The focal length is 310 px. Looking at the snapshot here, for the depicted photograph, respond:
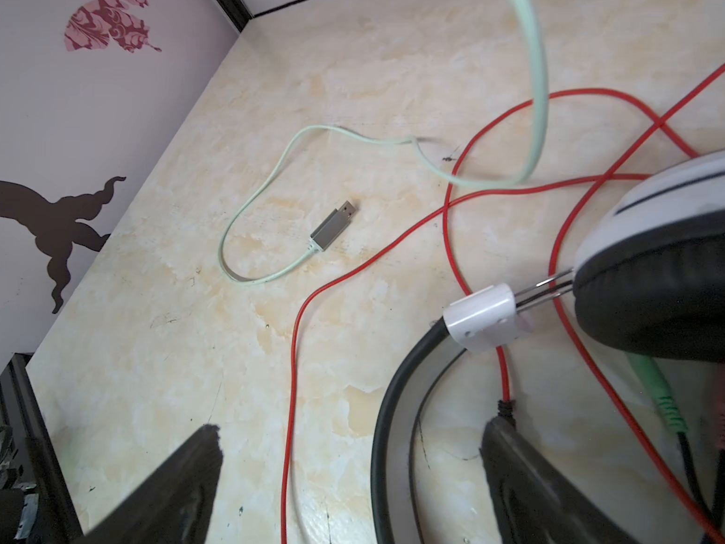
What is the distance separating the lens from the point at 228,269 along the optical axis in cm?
33.7

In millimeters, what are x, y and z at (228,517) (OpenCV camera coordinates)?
(-97, 165, 231)

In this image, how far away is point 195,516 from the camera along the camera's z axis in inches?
3.24

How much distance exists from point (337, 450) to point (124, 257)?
1.460ft

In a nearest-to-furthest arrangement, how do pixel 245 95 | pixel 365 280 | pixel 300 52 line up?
1. pixel 365 280
2. pixel 300 52
3. pixel 245 95

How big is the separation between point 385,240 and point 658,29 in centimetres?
23.5

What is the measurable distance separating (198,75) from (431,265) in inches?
26.27

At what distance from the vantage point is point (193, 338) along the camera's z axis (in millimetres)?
322

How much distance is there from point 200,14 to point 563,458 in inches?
32.78

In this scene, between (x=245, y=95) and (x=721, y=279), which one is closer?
(x=721, y=279)

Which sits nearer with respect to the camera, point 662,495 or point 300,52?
point 662,495

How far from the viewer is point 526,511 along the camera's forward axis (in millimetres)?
80

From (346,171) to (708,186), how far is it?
0.255 meters

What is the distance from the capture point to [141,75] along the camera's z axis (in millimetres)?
549

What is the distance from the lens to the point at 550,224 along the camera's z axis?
20.6cm

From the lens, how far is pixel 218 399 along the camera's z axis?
276 mm

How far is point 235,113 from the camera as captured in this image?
47.6 centimetres

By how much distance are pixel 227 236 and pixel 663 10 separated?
420 millimetres

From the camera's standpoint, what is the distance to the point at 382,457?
0.169m

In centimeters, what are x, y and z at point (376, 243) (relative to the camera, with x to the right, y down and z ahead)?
(1.0, -2.3, 26.2)

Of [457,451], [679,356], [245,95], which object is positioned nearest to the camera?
[679,356]

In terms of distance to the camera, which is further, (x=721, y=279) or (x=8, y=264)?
(x=8, y=264)

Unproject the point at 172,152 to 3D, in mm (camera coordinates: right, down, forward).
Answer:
(-335, -197, 531)
